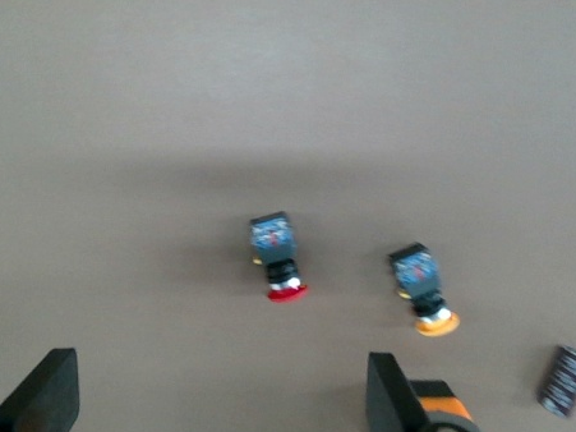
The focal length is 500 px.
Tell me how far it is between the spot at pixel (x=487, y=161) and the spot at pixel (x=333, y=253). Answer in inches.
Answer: Around 6.6 inches, point to point.
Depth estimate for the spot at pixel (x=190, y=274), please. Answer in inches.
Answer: Estimated at 18.8 inches.
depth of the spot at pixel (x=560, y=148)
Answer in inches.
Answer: 18.5 inches from the camera.
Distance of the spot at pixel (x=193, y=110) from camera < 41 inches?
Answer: yes
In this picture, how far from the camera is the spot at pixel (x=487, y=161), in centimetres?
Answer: Around 46.8 centimetres.
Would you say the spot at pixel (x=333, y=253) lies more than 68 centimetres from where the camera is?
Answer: no
